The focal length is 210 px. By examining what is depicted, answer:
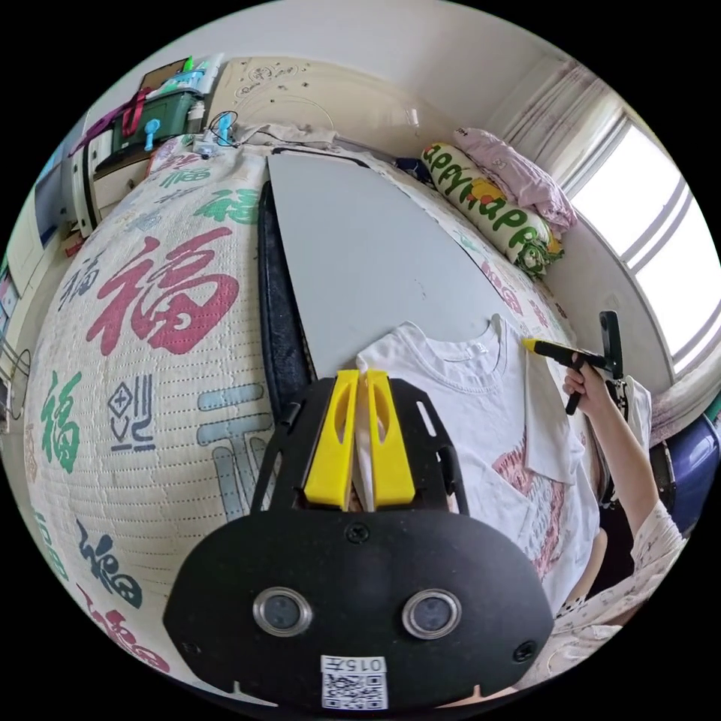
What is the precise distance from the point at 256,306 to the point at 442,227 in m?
0.88

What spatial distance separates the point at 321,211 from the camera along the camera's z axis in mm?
439

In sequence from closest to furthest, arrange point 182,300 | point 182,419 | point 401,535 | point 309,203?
point 401,535 → point 182,419 → point 182,300 → point 309,203

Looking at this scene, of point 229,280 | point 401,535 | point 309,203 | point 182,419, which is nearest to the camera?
point 401,535

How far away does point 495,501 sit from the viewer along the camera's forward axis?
0.826ft

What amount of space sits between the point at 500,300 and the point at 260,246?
67.0 centimetres

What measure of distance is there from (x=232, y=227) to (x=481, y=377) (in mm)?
592

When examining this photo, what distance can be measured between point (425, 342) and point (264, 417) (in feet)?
0.85

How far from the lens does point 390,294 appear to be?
362mm

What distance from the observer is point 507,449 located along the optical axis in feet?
1.00

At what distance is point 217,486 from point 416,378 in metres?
0.28

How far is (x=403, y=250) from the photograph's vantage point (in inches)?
18.39

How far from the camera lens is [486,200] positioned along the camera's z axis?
3.432 ft

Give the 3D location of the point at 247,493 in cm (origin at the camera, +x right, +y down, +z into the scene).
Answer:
(-11.8, 12.7, 17.6)

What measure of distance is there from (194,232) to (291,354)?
378mm

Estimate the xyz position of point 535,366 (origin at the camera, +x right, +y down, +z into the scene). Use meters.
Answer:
(0.462, -0.007, 0.452)

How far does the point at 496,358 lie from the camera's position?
401 mm

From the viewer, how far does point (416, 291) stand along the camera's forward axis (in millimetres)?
397

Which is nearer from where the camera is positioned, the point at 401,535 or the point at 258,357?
the point at 401,535

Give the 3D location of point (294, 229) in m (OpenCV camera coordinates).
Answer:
(-0.139, -0.286, 0.366)

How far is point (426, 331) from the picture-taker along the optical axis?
35.2 centimetres

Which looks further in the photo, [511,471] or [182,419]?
[511,471]
